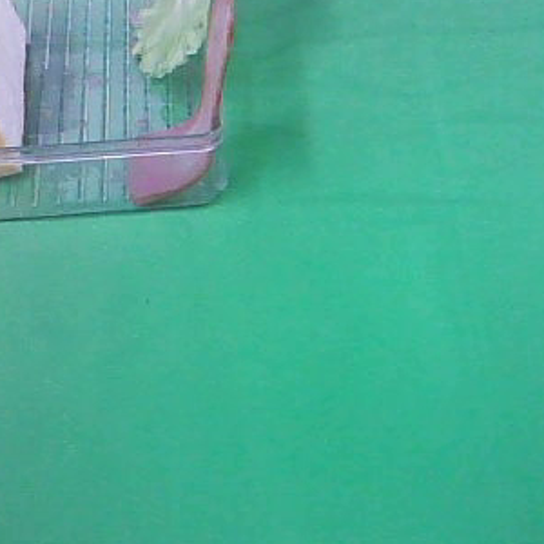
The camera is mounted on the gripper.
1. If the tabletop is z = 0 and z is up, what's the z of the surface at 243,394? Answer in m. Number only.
0.000
